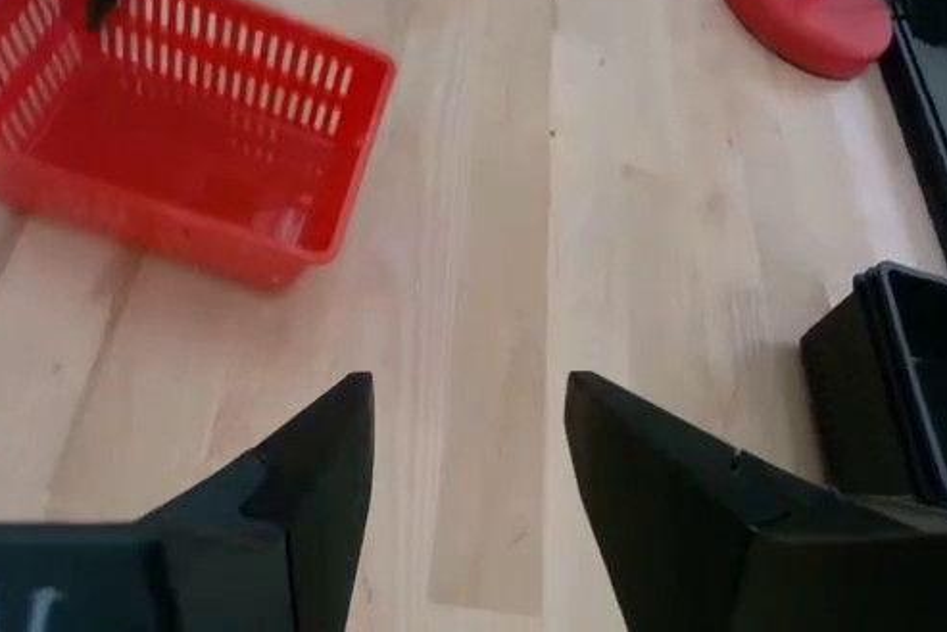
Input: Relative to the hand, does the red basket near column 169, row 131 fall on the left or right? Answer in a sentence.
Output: Horizontally, the red basket near column 169, row 131 is offset from the gripper to the left.
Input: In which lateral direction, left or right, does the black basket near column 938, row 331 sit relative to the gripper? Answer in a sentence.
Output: To line up with the black basket near column 938, row 331, the gripper must shift right.
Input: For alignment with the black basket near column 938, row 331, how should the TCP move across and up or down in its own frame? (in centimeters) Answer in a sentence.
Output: The alignment correction needed for the black basket near column 938, row 331 in the gripper's frame is 27.4 cm right and 8.0 cm down.
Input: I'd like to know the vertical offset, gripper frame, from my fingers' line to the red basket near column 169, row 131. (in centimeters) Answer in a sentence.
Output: Aligning the fingers with the red basket near column 169, row 131, as seen in the wrist camera, takes a vertical move of 2.4 cm up.
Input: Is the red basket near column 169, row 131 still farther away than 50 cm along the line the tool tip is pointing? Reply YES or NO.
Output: NO
